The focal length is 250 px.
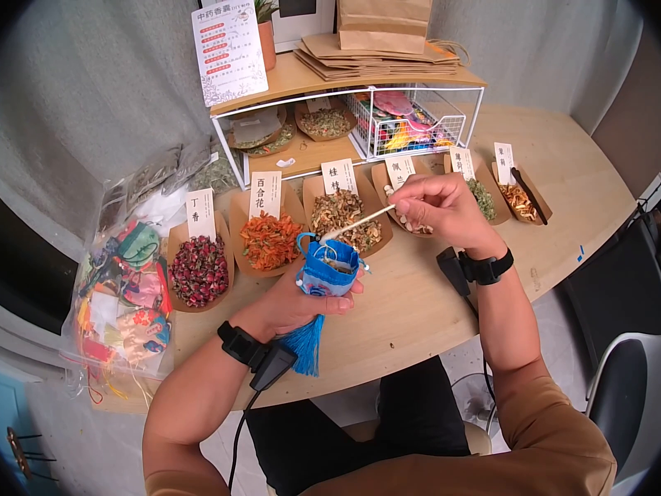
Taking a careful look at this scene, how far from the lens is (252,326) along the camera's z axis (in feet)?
0.93

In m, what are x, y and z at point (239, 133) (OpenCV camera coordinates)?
(-0.182, -0.227, 0.446)

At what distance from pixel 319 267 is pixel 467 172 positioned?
15.48 inches

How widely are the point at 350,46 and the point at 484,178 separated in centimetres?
36.4

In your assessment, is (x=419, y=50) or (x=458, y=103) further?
(x=458, y=103)

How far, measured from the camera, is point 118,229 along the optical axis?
1.382 feet

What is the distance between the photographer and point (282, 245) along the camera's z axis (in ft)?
1.25

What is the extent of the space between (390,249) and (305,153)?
0.818 ft

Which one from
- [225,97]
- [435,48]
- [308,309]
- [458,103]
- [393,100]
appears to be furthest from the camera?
[458,103]

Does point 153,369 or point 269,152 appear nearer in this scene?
point 153,369

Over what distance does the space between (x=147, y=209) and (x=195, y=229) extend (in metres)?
0.17

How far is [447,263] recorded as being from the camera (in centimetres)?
31.4

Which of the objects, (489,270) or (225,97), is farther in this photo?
(225,97)

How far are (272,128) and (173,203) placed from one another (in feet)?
0.82

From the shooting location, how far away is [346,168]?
436 mm

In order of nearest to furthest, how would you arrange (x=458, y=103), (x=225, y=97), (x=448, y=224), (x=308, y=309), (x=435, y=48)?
(x=448, y=224)
(x=308, y=309)
(x=225, y=97)
(x=435, y=48)
(x=458, y=103)

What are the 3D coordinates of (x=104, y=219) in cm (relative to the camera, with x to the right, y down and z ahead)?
(-50.6, -6.4, 39.7)

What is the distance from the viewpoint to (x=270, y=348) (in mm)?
289

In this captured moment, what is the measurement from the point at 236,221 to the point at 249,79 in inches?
9.07

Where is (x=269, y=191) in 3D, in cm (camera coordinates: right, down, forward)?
(-10.6, -9.9, 42.7)

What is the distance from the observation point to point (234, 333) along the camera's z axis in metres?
0.28

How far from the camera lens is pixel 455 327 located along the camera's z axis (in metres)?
0.33

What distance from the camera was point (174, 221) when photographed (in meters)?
0.43
